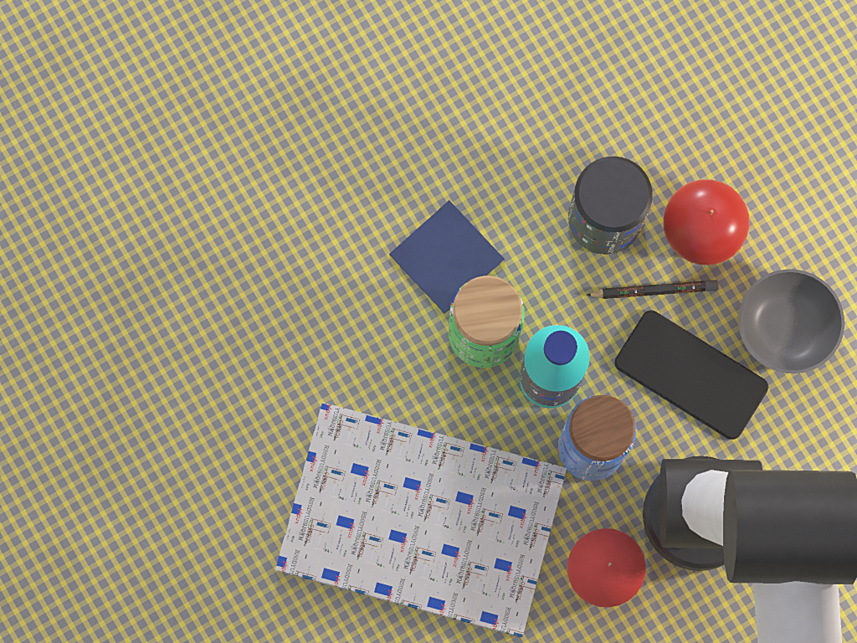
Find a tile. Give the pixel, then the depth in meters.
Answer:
(445, 254), 2.455 meters

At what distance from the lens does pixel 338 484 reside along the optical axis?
240.2cm

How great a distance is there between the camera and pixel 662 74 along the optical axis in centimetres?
249.3

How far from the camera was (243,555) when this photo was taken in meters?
2.405

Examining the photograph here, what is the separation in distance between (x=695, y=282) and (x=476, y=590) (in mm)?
372

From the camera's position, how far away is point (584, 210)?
235.5 cm

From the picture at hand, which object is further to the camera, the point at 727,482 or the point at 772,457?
the point at 772,457

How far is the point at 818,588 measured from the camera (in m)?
1.809

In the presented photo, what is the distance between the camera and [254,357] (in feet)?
8.004

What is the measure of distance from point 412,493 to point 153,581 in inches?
10.35

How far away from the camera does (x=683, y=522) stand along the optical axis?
2.273 metres

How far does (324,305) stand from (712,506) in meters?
0.556

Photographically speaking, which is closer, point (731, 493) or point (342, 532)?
point (731, 493)

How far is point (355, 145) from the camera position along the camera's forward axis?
2478mm

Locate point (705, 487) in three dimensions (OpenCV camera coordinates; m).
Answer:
(0.238, 0.142, 2.138)

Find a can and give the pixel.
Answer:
(609,204)

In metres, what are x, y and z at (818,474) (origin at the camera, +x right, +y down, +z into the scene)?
(0.281, 0.110, 1.802)

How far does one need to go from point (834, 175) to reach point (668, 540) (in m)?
0.435
